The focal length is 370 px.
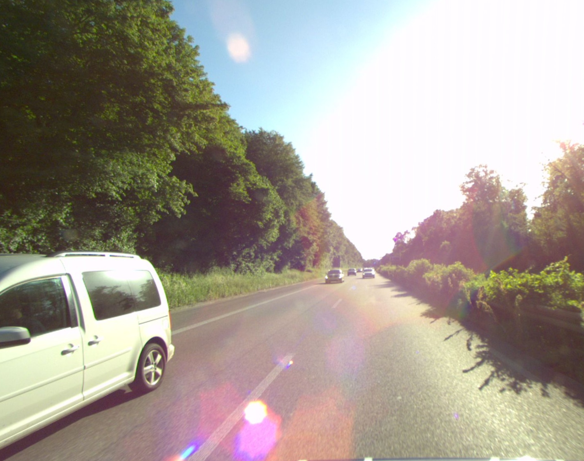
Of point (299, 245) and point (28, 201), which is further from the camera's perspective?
point (299, 245)

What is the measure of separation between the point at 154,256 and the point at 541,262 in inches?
1516

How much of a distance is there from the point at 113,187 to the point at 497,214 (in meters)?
70.0

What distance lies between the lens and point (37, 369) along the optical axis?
3.67 metres

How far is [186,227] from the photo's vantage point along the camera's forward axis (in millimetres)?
26879

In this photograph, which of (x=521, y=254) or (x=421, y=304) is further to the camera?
(x=521, y=254)

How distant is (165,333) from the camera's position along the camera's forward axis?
5.73m

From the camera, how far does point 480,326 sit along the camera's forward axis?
331 inches

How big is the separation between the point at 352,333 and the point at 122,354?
5.77 metres

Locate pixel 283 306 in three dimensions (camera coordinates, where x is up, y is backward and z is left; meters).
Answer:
(-3.41, -16.92, 0.21)

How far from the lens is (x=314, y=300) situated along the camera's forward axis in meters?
18.6

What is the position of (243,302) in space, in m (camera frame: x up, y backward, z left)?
(-3.75, -19.91, 2.29)

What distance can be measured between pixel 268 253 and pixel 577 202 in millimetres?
44375

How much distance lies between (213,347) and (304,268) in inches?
2166

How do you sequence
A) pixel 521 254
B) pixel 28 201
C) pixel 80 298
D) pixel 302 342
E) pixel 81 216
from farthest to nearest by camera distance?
pixel 521 254
pixel 81 216
pixel 28 201
pixel 302 342
pixel 80 298

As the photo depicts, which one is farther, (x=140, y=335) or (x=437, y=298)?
(x=437, y=298)

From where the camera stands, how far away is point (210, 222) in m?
29.8

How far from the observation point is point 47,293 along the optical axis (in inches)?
161

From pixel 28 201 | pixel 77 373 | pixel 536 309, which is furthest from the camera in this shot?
pixel 28 201

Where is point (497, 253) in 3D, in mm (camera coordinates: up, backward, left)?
(-3282, -51967, -31293)

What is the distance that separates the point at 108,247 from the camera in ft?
62.8

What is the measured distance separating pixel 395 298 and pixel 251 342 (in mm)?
10963

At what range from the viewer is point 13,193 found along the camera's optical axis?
1734cm
